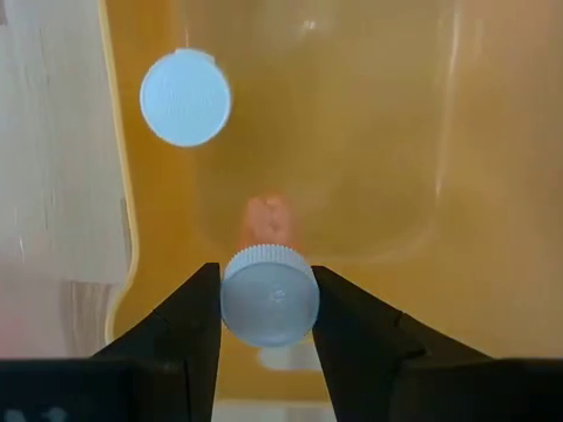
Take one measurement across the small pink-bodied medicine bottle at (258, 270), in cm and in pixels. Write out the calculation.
Actual span ≈ 2.1 cm
Edge pixels: (224, 270), (311, 270)
Span in the image = 311 − 224 = 87 px
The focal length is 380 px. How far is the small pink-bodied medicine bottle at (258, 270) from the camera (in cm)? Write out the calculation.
Distance from the camera = focal length × actual span ÷ span in the image = 380 × 2.1 ÷ 87 = 9.2 cm
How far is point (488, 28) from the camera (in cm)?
13.3
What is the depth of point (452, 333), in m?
0.13
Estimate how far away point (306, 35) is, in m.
0.15
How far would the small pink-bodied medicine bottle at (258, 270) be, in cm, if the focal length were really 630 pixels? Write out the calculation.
Distance from the camera = focal length × actual span ÷ span in the image = 630 × 2.1 ÷ 87 = 15.2 cm
